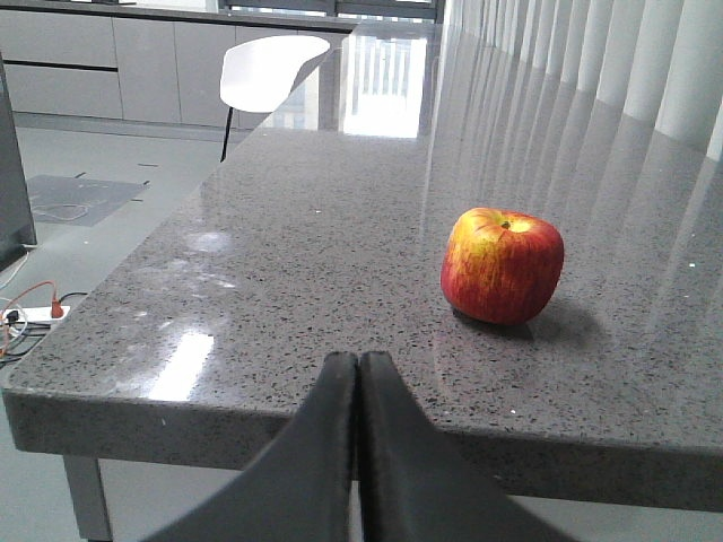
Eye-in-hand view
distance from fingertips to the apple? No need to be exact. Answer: 22 cm
